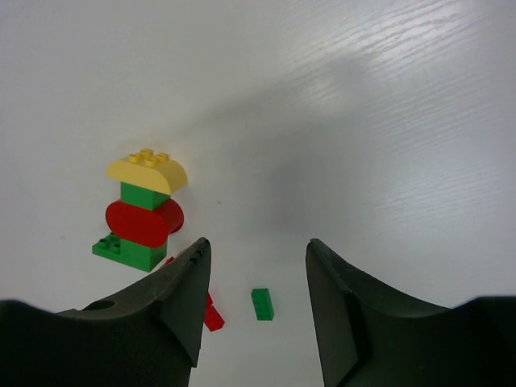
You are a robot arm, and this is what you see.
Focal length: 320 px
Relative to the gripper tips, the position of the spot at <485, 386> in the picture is lower.
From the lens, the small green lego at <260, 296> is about 31 centimeters away.
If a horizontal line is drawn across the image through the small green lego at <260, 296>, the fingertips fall above it.
